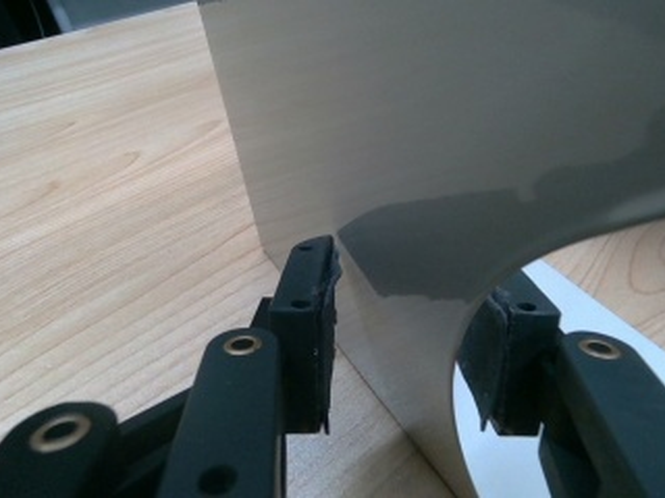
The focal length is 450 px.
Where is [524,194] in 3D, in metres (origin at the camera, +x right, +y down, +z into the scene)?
(0.024, -0.007, 0.056)

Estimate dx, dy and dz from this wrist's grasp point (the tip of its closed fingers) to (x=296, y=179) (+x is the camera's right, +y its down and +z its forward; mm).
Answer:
(-23, -26, 5)

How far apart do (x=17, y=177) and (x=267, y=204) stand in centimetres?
16.3

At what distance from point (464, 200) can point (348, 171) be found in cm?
3.0

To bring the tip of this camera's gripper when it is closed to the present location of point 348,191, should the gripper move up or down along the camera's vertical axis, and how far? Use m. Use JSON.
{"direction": "up", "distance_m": 0.019}

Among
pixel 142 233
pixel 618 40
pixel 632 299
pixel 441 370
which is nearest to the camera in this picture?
pixel 618 40

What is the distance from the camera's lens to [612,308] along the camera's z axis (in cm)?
15.5

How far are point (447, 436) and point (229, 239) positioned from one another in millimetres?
131

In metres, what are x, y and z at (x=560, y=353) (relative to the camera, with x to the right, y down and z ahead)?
(0.036, 0.017, 0.070)

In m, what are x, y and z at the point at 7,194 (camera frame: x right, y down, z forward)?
(-0.162, -0.027, 0.230)

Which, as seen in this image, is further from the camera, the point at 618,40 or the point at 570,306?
the point at 570,306

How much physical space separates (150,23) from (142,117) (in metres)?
0.180

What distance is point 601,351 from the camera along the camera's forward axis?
69 mm

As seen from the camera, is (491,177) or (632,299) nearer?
(491,177)

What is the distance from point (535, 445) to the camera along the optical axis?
11.7 centimetres

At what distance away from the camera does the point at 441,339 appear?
0.269 ft

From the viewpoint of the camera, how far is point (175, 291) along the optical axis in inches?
6.93

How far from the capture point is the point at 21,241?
0.203 meters

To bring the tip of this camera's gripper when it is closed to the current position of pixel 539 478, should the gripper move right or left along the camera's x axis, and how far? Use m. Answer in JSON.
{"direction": "right", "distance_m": 0.040}

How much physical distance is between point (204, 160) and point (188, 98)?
0.079 m

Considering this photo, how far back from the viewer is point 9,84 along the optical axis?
1.078ft

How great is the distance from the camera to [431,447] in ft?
0.346

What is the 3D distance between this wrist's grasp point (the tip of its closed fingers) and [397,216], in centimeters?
3.5

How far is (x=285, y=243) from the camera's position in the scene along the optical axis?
161mm

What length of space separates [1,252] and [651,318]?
0.259m

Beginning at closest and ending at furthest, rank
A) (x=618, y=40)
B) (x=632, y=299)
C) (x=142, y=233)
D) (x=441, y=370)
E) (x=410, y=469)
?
(x=618, y=40) → (x=441, y=370) → (x=410, y=469) → (x=632, y=299) → (x=142, y=233)

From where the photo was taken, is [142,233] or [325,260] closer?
[325,260]
